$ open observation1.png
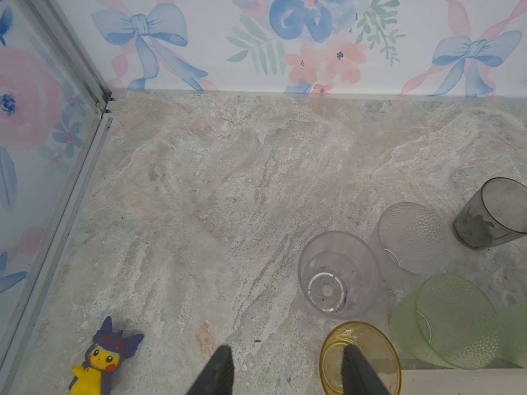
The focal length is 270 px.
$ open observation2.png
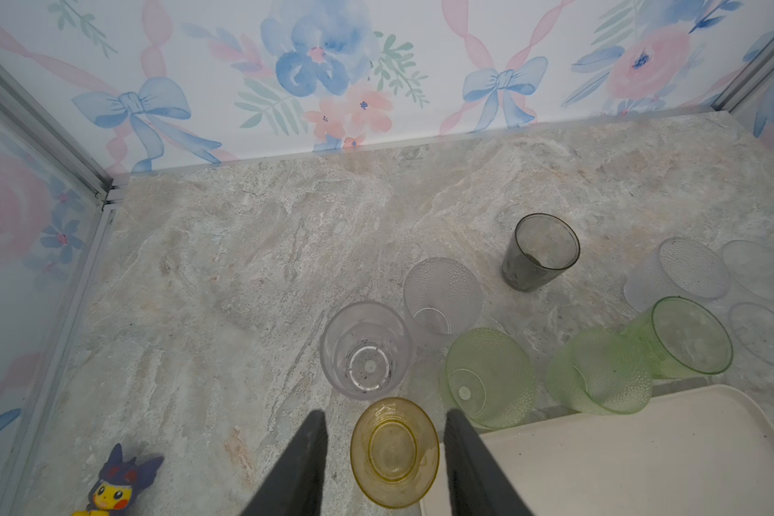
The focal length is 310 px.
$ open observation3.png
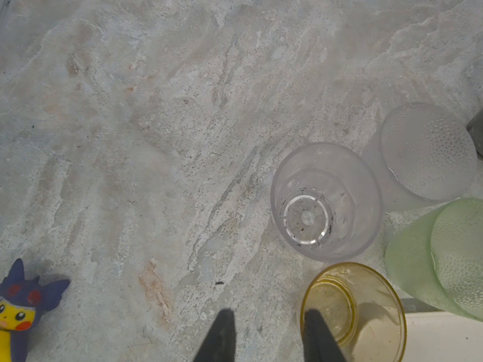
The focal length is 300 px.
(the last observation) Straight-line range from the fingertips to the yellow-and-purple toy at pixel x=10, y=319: 251 mm.
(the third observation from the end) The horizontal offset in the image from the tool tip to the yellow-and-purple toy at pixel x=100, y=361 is 192 mm left.
